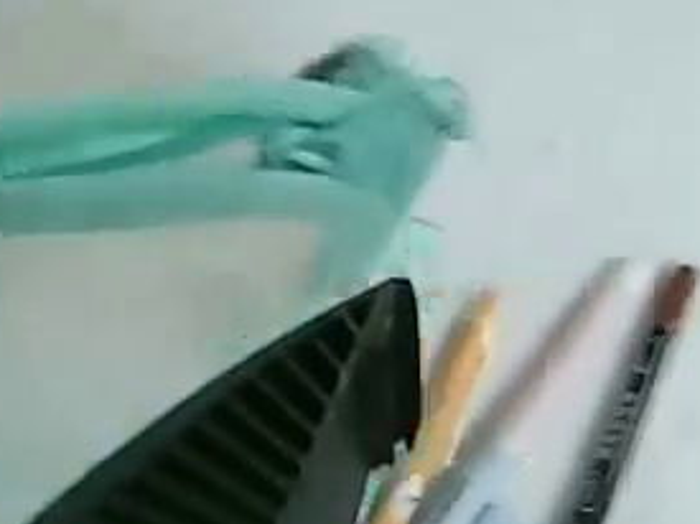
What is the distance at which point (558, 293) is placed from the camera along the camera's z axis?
374mm

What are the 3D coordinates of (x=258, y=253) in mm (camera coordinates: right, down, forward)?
(-28, -3, 357)

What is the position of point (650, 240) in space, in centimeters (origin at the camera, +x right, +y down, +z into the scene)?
(10.2, -0.7, 38.2)

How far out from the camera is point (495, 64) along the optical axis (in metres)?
0.384

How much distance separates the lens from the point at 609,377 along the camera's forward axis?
1.220ft

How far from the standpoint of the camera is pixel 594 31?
0.392 m

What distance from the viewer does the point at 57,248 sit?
34.8 centimetres

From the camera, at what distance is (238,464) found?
0.346ft

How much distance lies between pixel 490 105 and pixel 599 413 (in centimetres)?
10.7

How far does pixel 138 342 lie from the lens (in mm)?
346

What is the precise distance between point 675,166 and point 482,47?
8.0cm

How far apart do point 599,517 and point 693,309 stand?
7.7 cm

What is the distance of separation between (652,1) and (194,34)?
162 millimetres

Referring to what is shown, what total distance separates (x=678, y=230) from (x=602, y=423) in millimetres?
72

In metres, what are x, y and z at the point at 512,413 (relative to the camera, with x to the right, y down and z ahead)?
(0.051, 0.048, 0.364)

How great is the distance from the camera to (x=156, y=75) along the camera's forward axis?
1.200 ft

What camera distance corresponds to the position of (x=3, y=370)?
0.340m

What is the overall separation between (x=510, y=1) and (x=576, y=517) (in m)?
0.172
